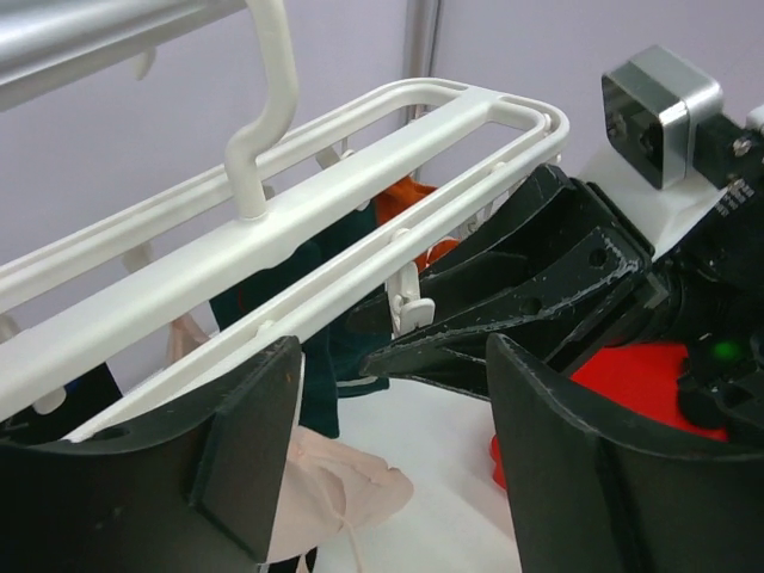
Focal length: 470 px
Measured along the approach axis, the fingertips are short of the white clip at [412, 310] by 2.0 in.
